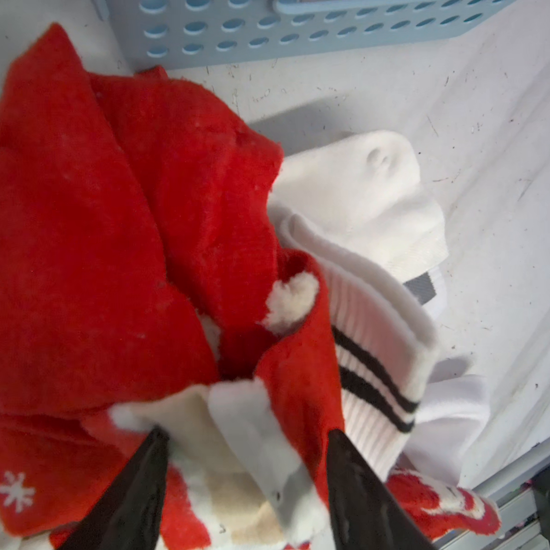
Does the robot need to move its hand up or down, as its camera sees things, to point at the red sock near column 65, row 249? up
Relative to where the hand is now, is the blue basket near column 294, row 29 left or right? right
What forward advance puts the fingertips level with the red sock near column 65, row 249 (centimetres)? about 1.1 centimeters
Do I correct left or right to get aligned with the red sock near column 65, row 249? left
